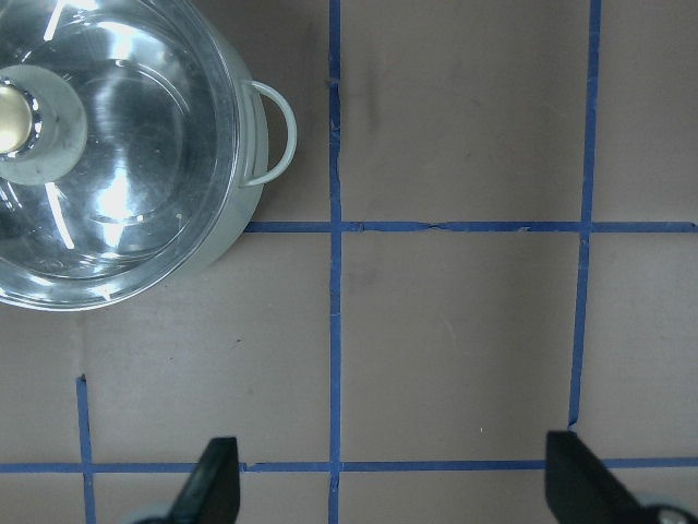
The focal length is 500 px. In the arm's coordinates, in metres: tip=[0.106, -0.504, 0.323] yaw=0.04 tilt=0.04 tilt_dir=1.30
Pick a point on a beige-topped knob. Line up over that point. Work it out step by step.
Beige-topped knob: at (15, 111)
Where the gripper would land: (361, 303)
Offset right in the picture ~ -0.191 m
Offset up in the picture ~ 0.137 m
Picture right, in the arm's axes = (cos(yaw), sin(yaw)) = (cos(0.04), sin(0.04)) = (0.999, 0.040)
Picture up, in the arm's axes = (-sin(yaw), cos(yaw)) = (-0.040, 0.999)
Move = offset right * picture right + offset up * picture up = -0.191 * (0.999, 0.040) + 0.137 * (-0.040, 0.999) = (-0.196, 0.129) m
New position = tip + move = (0.106, -0.504) + (-0.196, 0.129) = (-0.090, -0.375) m
Distance to move = sqrt((-0.196)**2 + 0.129**2) = 0.235 m
Lined up already (within 0.02 m)? 0.235 >= 0.02, so no
